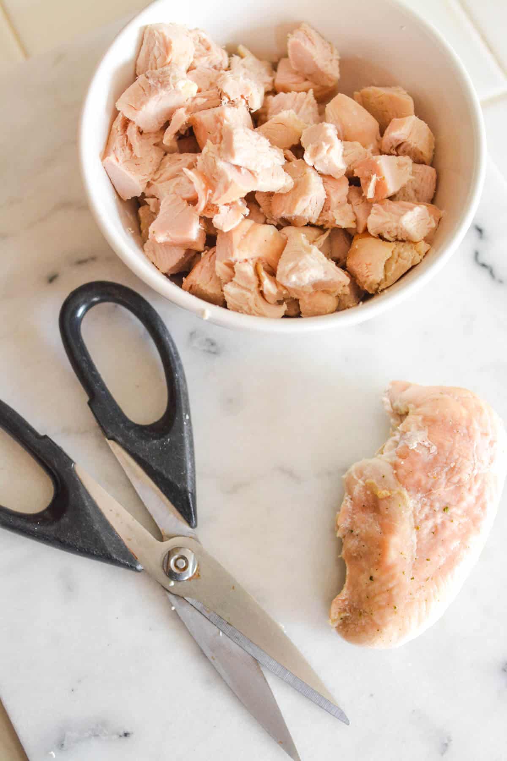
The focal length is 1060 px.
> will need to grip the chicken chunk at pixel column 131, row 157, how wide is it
2.4 cm
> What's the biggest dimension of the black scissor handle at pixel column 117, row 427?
10.7 cm
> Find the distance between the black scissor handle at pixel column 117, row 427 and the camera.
42.9 cm
